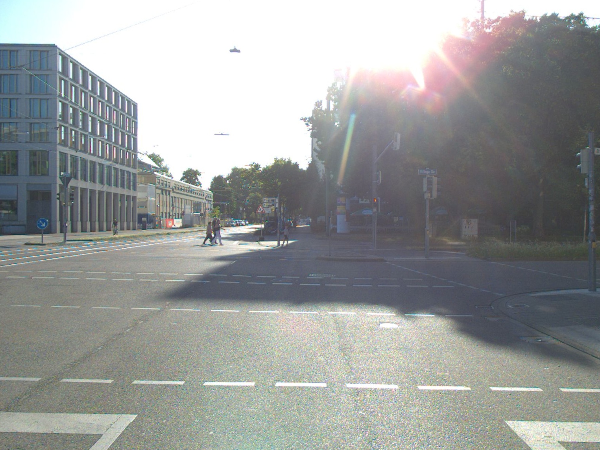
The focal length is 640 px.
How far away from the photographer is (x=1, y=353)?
24.6ft

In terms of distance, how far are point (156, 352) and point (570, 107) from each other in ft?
135

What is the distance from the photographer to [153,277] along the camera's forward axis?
56.8 ft

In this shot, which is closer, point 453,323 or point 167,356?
point 167,356

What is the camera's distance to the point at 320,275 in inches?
741

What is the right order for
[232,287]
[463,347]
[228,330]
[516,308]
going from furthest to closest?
[232,287] > [516,308] > [228,330] > [463,347]

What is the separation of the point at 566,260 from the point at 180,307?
16971mm

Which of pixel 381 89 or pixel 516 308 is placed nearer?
pixel 516 308

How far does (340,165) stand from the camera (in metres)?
48.4

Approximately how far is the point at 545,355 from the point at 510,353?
16.9 inches

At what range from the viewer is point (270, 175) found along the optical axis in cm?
7745

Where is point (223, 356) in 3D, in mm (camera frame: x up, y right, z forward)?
(-1490, -902, 7584)

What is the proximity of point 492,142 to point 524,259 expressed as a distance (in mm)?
19573

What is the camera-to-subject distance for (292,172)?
76116mm

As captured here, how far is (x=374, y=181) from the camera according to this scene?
133ft

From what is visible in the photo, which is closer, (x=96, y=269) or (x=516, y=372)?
(x=516, y=372)

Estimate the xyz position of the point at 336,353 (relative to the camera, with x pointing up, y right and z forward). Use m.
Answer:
(-1.48, 0.45, 7.73)

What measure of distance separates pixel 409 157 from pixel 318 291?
100ft

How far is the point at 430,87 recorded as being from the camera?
144ft

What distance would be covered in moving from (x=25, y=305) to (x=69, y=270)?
821 centimetres

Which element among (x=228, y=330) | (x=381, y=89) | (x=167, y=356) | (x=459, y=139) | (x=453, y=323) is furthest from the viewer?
(x=381, y=89)

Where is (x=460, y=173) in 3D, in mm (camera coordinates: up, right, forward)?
(3354, 10986, 42986)

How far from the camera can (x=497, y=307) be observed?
12241 mm
